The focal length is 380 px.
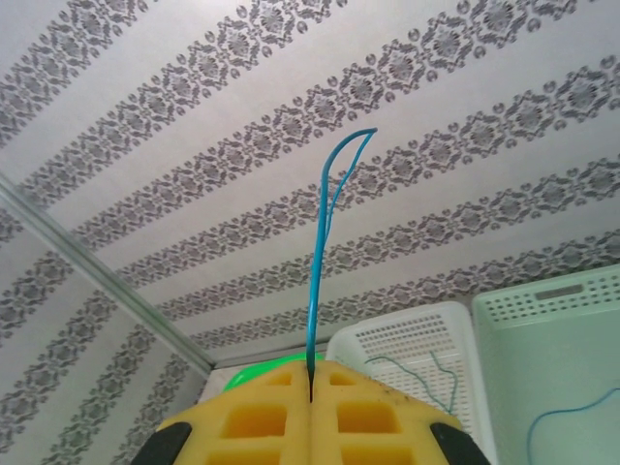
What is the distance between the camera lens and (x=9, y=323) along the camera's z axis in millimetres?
751

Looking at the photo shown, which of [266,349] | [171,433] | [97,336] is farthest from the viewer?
[266,349]

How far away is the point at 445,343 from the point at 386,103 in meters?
0.43

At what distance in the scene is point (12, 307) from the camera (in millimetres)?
763

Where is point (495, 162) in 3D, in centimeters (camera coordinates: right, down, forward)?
(26.8, -10.8, 54.9)

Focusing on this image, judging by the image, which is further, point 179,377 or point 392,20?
point 179,377

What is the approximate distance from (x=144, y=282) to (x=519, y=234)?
82.1cm

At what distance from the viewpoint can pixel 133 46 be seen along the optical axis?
1.824 feet

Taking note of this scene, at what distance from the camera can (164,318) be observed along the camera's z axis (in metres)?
1.02

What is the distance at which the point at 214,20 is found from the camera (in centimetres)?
51.0

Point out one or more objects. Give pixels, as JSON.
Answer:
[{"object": "thin blue cable", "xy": [315, 281]}]

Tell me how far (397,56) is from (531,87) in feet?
0.56

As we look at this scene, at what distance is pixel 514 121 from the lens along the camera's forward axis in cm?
50.6

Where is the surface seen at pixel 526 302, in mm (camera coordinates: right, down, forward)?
(356, 109, 622)

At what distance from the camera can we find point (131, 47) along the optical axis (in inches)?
22.00

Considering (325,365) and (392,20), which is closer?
(325,365)

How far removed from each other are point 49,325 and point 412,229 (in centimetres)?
77.7

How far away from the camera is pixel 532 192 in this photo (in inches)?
22.24
